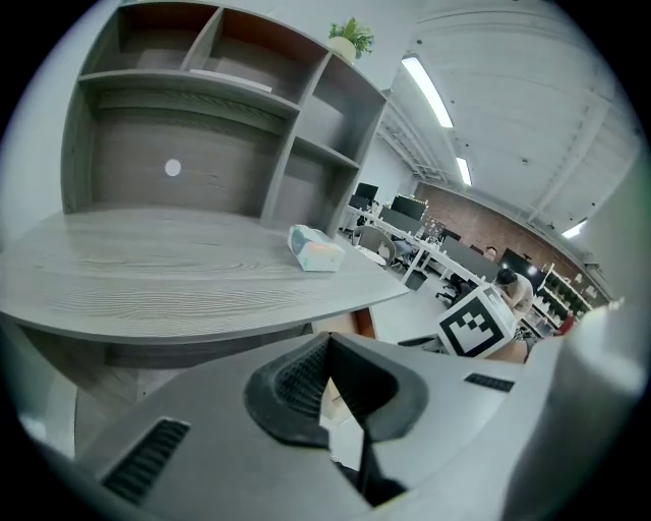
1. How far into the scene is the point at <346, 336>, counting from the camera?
0.10 meters
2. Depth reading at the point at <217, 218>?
0.36 meters
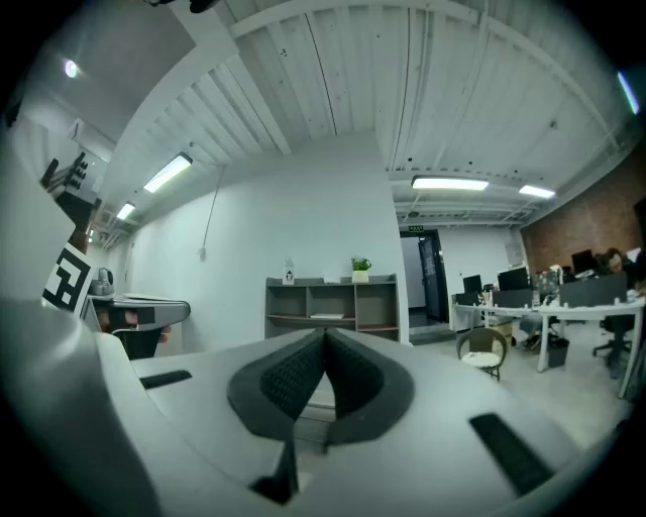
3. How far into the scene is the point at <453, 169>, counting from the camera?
1.70 meters
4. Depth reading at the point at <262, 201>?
1.37 meters
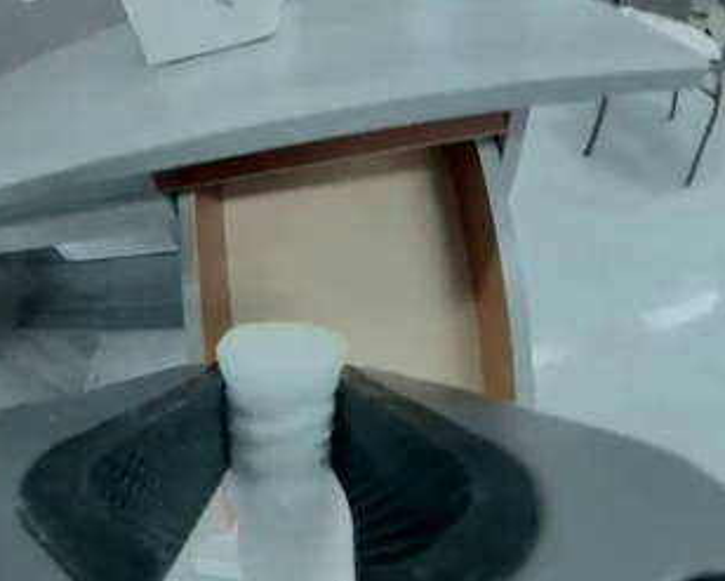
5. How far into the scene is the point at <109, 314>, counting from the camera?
0.56 meters
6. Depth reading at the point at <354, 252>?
0.24 meters
